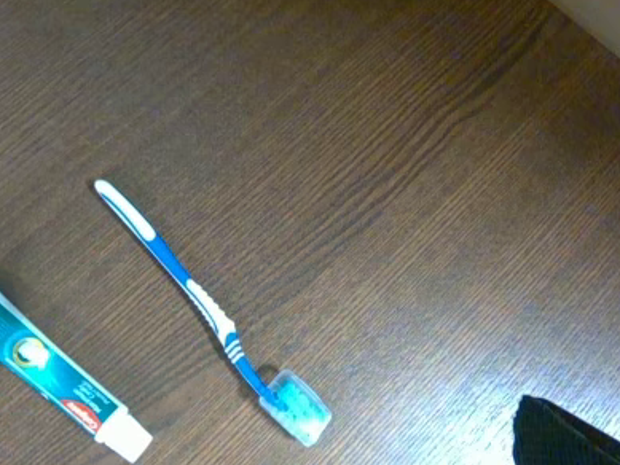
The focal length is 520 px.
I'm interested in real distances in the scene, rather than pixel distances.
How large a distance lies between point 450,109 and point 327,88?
0.082 metres

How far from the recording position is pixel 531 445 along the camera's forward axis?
0.309 ft

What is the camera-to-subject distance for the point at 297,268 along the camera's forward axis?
1.005ft

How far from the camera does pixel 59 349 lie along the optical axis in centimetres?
26.9

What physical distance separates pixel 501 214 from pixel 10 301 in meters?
0.298

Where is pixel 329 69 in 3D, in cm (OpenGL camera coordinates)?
(1.1, 10.8, -34.7)

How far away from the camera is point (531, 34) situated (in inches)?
15.14

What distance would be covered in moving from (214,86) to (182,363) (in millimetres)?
174

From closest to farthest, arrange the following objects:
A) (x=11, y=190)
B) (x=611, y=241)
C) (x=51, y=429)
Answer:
(x=51, y=429)
(x=11, y=190)
(x=611, y=241)

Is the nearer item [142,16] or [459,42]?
[142,16]

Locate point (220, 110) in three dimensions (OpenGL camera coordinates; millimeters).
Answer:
(-57, 77, -325)

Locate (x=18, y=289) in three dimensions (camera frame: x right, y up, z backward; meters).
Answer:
(-0.165, -0.032, -0.271)

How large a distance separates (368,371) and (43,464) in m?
0.182

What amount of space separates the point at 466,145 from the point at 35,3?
11.69 inches

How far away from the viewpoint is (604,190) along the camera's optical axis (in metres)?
0.360

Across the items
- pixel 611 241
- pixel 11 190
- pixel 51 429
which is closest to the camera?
pixel 51 429

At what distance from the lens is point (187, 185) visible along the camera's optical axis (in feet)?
1.008

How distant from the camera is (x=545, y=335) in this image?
324 mm

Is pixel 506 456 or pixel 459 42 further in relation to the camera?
pixel 459 42

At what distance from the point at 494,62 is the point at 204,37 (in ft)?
0.646

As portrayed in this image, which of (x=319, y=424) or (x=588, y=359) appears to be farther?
(x=588, y=359)

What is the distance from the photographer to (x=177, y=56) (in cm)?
33.0

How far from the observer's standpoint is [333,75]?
34.7cm
